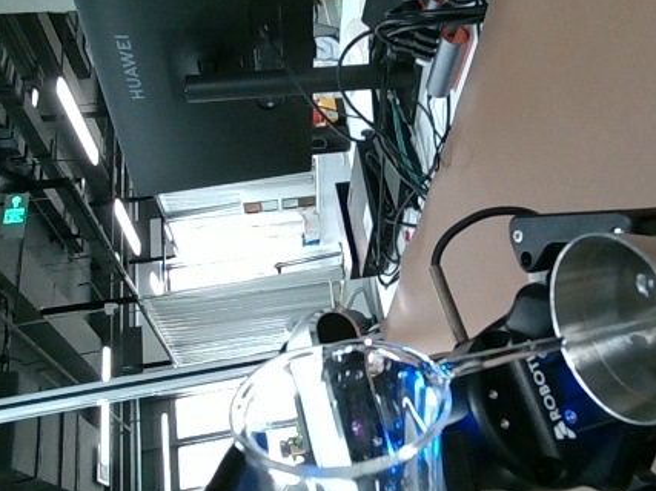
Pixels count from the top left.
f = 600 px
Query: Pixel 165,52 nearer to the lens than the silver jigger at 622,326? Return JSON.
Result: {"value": false}
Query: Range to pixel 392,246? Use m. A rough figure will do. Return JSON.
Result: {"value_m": 1.11}
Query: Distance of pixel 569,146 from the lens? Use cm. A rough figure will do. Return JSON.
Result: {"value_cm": 45}
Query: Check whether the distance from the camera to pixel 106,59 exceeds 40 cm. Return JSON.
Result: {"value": true}
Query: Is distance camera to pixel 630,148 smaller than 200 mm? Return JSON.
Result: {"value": false}
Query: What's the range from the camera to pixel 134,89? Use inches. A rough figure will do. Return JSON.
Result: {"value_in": 36}
